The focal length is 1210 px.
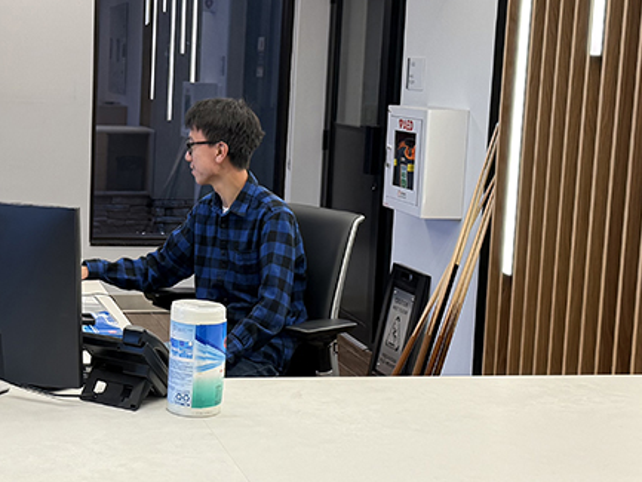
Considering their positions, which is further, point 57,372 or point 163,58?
point 163,58

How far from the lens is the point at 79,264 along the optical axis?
214 cm

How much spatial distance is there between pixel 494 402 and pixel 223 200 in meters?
1.18

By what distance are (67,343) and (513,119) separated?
2236mm

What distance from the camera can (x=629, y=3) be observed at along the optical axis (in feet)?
11.0

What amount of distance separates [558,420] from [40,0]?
190 inches

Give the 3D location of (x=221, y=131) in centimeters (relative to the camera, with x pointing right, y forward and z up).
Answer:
(-26, 317, 29)

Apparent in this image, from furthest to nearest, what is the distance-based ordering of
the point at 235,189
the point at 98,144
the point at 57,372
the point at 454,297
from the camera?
the point at 98,144 → the point at 454,297 → the point at 235,189 → the point at 57,372

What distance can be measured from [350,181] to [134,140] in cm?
137

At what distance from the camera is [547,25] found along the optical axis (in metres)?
3.77

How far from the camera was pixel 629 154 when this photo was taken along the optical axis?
11.1 ft

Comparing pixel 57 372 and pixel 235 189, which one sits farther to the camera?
pixel 235 189

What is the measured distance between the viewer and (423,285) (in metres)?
4.90

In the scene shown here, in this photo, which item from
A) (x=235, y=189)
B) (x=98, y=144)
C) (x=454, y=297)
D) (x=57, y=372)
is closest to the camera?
(x=57, y=372)

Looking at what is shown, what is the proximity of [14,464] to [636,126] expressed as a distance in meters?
2.09

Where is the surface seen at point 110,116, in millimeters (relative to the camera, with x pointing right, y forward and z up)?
(-1199, 6819, 711)

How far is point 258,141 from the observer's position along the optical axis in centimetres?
327

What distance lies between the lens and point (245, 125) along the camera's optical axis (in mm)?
3203

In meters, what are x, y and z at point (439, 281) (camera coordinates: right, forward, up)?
(0.45, 4.80, -0.16)

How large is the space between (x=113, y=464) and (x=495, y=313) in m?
2.38

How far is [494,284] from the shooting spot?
406cm

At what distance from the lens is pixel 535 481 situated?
1918mm

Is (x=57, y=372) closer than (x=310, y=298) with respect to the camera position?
Yes
